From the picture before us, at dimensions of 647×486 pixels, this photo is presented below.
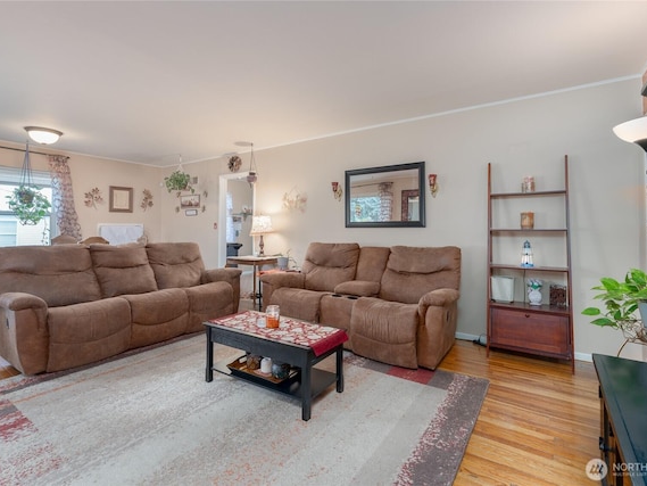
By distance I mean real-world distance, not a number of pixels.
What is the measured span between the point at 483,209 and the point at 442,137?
91cm

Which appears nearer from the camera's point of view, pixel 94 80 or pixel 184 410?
pixel 184 410

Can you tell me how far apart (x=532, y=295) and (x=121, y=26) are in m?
3.76

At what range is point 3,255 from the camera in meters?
2.81

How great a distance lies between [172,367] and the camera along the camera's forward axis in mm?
2704

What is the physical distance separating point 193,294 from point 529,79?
12.2 ft

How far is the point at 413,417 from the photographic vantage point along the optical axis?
1991 millimetres

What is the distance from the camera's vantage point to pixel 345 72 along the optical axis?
271cm

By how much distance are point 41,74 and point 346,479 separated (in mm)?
3693

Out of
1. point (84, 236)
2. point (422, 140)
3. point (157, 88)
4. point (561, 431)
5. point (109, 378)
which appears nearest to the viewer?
point (561, 431)

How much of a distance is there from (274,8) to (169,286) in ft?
9.63

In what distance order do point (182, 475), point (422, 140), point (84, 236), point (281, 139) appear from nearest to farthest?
point (182, 475), point (422, 140), point (281, 139), point (84, 236)

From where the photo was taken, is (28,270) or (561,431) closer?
(561,431)

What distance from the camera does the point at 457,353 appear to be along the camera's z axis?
3089 mm

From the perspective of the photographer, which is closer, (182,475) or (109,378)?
(182,475)

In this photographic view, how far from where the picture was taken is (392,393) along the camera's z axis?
7.50 ft

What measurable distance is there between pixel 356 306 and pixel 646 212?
2452 mm

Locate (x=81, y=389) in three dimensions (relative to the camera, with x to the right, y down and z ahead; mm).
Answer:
(-1676, 1015, 2314)

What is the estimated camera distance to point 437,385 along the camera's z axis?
95.0 inches

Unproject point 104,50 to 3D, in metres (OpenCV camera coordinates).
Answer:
(-1.58, -1.38, 2.40)

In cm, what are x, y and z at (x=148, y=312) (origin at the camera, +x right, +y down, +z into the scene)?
(-162, 64, 309)

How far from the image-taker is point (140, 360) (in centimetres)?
284

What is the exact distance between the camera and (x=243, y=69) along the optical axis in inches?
105
